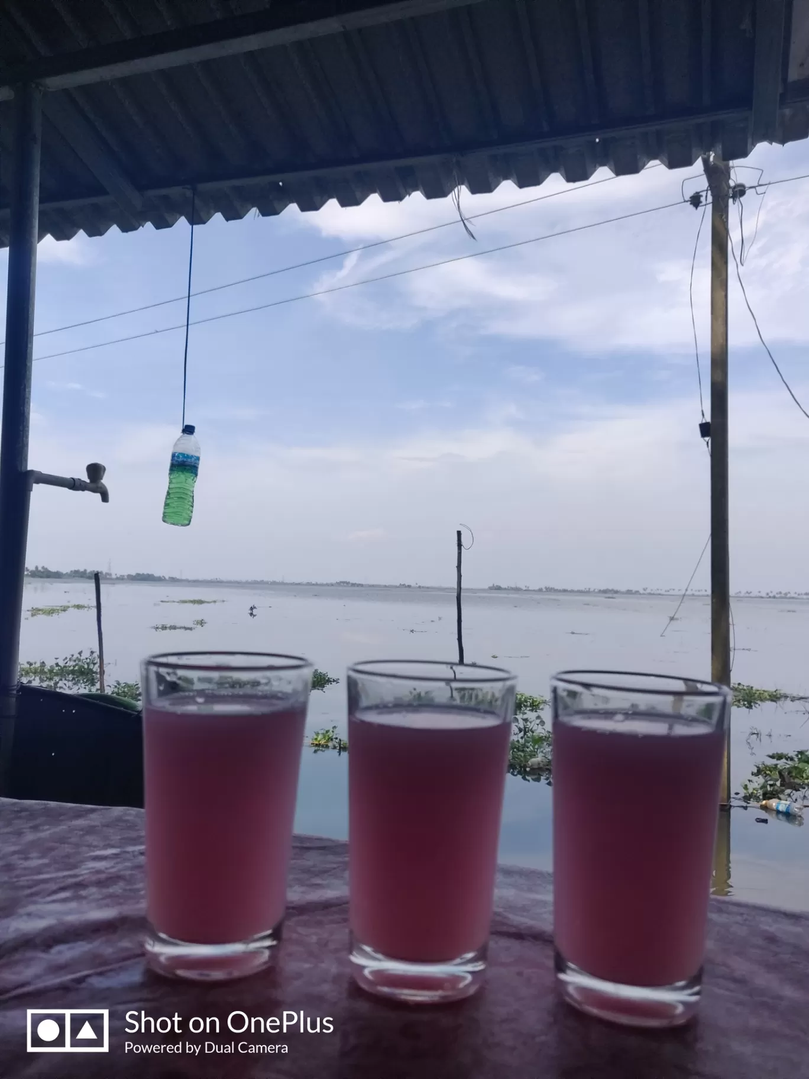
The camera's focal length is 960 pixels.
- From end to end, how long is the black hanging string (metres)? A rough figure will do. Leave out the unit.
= 0.6
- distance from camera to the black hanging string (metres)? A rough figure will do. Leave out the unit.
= 2.5
